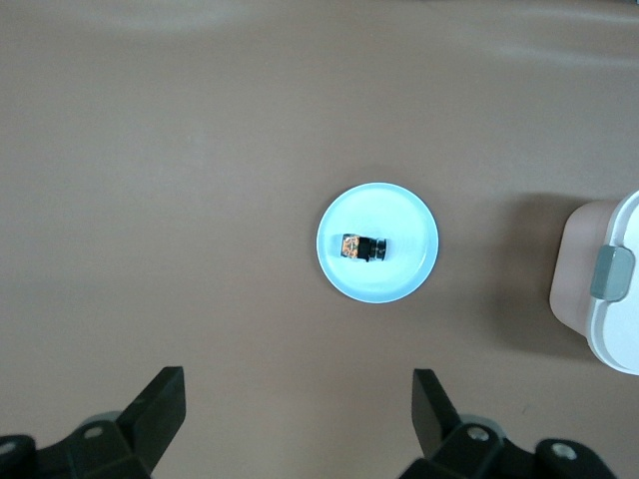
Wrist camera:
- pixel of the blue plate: <399, 216>
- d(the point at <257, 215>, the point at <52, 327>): 38.9 cm
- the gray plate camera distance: not visible
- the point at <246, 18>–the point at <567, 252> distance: 60.0 cm
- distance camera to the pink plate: not in view
